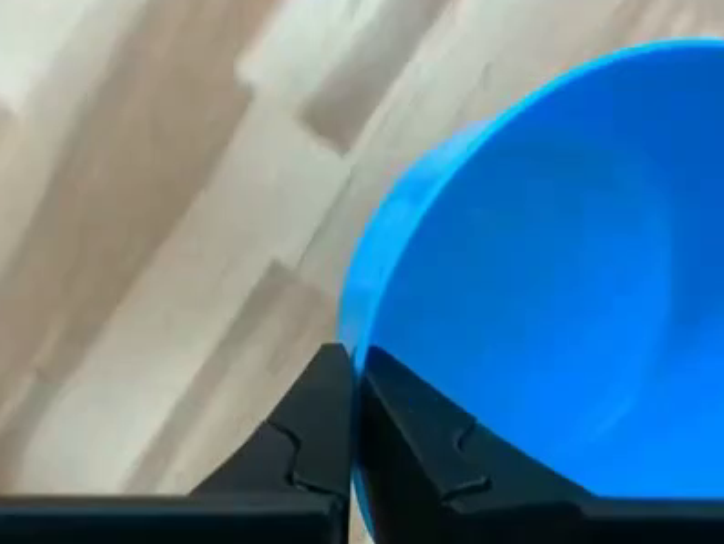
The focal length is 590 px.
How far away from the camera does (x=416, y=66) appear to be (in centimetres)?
20.1

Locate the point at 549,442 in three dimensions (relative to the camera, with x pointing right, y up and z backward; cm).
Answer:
(4.9, -4.5, -16.0)

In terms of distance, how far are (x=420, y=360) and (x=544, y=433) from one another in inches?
1.75

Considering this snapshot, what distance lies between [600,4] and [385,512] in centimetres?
20.1

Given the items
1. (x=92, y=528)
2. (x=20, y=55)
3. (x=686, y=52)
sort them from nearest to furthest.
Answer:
(x=92, y=528)
(x=686, y=52)
(x=20, y=55)

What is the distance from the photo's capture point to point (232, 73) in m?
0.185

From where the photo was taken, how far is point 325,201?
0.199m

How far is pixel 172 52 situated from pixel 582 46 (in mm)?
141

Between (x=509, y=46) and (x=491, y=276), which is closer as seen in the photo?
(x=491, y=276)

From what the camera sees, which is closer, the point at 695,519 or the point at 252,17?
the point at 695,519

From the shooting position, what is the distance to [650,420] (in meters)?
0.160

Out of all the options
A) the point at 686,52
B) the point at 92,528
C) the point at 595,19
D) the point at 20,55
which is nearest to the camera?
the point at 92,528

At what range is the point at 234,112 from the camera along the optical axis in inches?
7.37

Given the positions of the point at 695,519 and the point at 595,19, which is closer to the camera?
the point at 695,519

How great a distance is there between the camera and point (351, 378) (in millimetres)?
89

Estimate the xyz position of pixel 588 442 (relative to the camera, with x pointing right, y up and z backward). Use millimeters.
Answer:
(59, -45, -162)

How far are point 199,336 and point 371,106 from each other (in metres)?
0.096

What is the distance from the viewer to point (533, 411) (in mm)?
157

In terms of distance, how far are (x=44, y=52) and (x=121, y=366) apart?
3.98 inches

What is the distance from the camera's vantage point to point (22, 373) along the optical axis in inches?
7.06

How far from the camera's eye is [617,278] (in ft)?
0.511

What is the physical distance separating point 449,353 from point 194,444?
103 mm

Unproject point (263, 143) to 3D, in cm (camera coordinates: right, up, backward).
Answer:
(-3.2, 4.2, -19.1)
